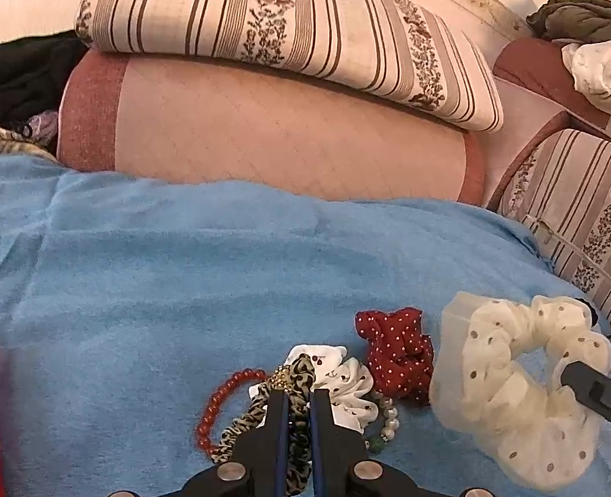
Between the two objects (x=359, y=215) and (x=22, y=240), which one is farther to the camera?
(x=359, y=215)

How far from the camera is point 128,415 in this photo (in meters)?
0.17

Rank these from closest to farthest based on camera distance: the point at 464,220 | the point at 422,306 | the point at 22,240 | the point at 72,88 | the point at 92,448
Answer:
the point at 92,448
the point at 22,240
the point at 422,306
the point at 72,88
the point at 464,220

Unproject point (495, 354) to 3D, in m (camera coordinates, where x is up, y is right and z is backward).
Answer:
(-0.049, 0.096, -0.155)

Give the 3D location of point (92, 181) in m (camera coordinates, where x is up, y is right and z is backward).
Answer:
(0.096, -0.268, -0.394)

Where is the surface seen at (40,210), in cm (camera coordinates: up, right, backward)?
(5.4, -28.2, -30.8)

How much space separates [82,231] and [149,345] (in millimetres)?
137

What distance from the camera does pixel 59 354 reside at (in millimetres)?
184

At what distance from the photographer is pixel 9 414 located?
13.6 cm

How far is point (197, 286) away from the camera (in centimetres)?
27.7

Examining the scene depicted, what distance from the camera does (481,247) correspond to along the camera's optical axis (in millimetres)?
541

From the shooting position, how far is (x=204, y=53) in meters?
0.43

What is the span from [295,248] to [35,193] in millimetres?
323

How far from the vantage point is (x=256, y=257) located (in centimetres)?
33.0

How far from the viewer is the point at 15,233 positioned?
0.798 ft

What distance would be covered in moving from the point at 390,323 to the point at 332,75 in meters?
0.40

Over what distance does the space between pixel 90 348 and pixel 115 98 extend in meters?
0.38

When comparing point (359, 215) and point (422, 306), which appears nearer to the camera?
point (422, 306)

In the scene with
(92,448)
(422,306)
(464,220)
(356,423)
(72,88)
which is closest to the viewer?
(92,448)

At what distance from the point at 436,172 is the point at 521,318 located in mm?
519

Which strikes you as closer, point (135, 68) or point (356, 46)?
point (135, 68)

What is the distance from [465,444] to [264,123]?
47.0cm

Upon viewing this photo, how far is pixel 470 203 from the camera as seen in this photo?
27.53 inches
